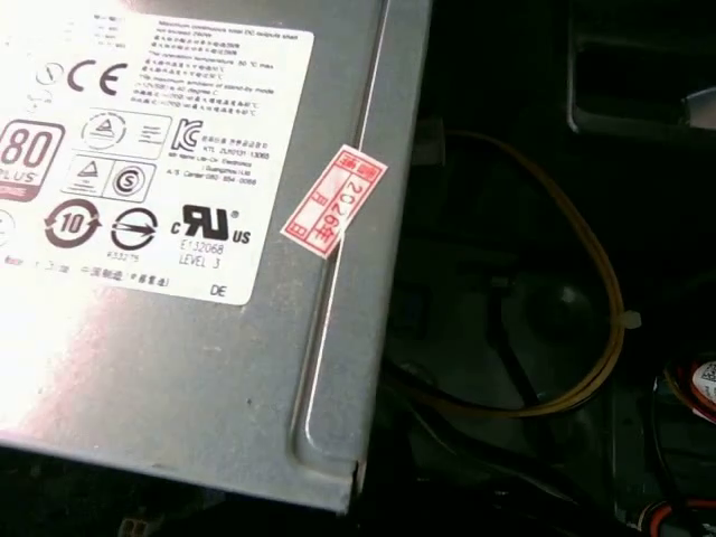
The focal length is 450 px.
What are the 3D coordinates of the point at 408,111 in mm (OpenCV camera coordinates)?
(7, -23, 61)

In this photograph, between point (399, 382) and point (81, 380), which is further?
point (399, 382)

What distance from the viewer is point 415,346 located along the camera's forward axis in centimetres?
20.3

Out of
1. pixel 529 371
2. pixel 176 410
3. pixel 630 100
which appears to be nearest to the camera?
pixel 176 410

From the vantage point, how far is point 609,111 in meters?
0.071

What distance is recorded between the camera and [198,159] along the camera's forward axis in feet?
0.195

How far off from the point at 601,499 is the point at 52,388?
20.4cm

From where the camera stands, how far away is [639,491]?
0.584 feet

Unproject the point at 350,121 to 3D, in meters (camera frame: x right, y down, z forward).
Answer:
(-0.001, -0.021, 0.061)

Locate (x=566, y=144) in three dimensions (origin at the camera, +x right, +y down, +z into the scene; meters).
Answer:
(0.031, -0.019, 0.065)

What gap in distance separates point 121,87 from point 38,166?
0.016 metres

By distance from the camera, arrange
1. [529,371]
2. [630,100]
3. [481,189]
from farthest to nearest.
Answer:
1. [529,371]
2. [481,189]
3. [630,100]

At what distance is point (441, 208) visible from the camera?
18.5cm

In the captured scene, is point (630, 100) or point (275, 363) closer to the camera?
point (275, 363)

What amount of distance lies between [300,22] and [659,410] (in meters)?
0.206

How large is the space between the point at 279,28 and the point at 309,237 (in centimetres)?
3.5

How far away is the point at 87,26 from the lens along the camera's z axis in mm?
67

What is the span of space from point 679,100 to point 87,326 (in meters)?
0.094

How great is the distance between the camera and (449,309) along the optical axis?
0.684 feet

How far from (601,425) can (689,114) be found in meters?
0.159

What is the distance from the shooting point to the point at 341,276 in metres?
0.054

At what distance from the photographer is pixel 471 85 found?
4.54 inches

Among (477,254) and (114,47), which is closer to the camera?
(114,47)
